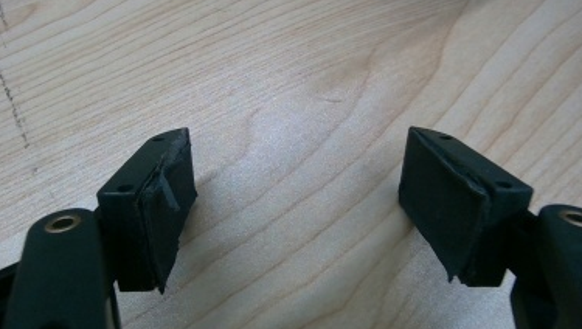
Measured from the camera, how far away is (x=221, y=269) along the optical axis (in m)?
0.096

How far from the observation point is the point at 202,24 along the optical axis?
137 mm

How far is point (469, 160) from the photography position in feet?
0.249

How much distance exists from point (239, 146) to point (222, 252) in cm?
3.5

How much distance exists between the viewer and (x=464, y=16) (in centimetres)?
14.6

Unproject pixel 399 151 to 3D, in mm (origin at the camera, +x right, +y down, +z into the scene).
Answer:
(37, -4, 116)

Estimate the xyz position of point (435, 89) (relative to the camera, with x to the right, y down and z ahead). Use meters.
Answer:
(0.054, -0.028, 0.128)

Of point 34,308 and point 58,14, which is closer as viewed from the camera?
point 34,308

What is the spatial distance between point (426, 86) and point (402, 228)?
5.7cm

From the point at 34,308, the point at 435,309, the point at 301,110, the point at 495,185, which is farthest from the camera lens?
the point at 301,110

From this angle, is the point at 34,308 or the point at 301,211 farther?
the point at 301,211

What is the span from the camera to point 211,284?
0.094 meters

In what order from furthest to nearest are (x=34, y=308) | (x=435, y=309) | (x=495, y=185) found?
(x=435, y=309), (x=495, y=185), (x=34, y=308)

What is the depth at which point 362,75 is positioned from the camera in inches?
5.08

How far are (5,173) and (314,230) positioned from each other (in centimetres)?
10.2

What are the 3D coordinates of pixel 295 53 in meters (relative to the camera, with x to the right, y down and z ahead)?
(0.002, -0.044, 0.132)

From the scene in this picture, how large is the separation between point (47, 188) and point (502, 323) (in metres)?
0.141

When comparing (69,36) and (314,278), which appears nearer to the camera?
(314,278)

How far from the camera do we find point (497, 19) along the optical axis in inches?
5.73

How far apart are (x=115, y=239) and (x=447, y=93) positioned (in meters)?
0.119

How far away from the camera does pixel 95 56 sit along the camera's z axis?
127 mm

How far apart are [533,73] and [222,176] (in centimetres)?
12.5

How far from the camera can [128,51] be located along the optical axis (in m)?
0.129
